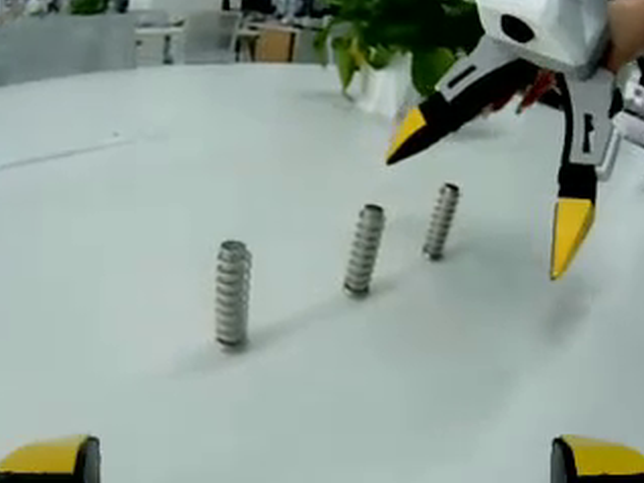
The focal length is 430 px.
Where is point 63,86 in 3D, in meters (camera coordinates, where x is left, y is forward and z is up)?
(0.562, 0.778, 0.348)

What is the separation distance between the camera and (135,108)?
61.7 centimetres

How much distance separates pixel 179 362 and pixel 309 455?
80 mm

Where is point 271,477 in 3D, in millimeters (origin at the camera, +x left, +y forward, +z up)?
(20, 153, -94)

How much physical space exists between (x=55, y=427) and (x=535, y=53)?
0.330 meters

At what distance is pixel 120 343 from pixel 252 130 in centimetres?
41.4

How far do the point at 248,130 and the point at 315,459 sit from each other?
47.4 cm

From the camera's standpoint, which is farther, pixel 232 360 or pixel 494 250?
pixel 494 250

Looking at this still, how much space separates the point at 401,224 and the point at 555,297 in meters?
0.145

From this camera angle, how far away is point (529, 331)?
0.846 feet

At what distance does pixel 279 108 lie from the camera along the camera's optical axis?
69.9 centimetres

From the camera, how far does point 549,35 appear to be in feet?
0.648

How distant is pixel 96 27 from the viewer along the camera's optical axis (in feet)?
2.861

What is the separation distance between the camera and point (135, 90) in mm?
753

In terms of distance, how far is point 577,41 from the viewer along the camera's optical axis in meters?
0.195

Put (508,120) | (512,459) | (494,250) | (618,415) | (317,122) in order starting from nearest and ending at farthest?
(512,459) → (618,415) → (494,250) → (317,122) → (508,120)

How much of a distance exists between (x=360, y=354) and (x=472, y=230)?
0.211 metres

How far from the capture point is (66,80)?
2.758ft

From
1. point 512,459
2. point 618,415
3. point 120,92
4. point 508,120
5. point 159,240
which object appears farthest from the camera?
point 508,120

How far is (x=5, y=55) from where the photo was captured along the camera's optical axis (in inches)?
29.60

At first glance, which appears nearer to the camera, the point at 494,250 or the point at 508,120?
the point at 494,250

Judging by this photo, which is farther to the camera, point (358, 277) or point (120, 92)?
point (120, 92)

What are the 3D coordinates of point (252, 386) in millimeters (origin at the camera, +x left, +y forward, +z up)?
(33, 195, -69)
